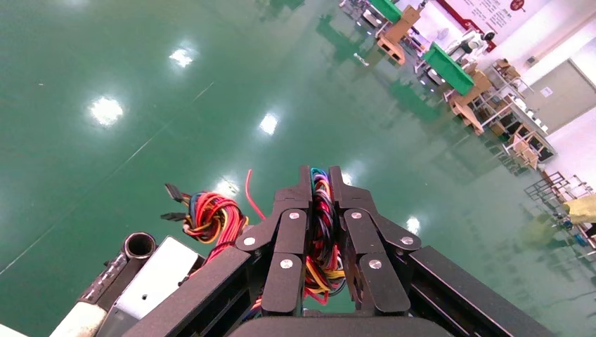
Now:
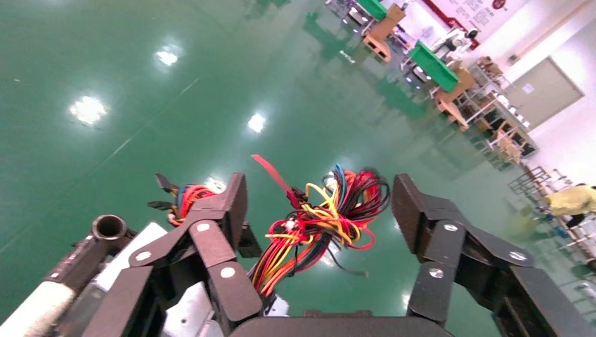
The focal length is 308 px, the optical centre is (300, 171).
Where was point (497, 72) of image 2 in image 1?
[515, 75]
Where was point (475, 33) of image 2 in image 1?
[492, 35]
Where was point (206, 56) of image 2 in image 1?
[222, 59]
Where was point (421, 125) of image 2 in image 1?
[435, 128]
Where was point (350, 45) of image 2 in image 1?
[363, 47]
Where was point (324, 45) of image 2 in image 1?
[337, 48]
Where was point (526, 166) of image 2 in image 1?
[544, 172]
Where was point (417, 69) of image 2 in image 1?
[432, 71]
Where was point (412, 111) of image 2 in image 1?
[426, 115]
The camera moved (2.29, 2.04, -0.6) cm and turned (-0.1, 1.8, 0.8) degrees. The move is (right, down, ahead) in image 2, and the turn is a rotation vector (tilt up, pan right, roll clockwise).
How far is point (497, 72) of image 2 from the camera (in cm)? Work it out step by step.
Same point in image 1: (515, 75)
Lens distortion: small
Without the rotation = (515, 75) rotated by (0.1, -1.8, -0.8) degrees = (500, 74)
Parallax in x = 500 - 497 = 3 px, too small to triangulate
Depth by eye ≈ 592.6 cm
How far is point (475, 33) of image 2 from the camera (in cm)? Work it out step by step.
Same point in image 1: (492, 35)
Lens distortion: small
Without the rotation = (492, 35) rotated by (0.1, -1.8, -0.8) degrees = (477, 34)
Parallax in x = 477 - 475 = 2 px, too small to triangulate
Depth by eye ≈ 595.7 cm
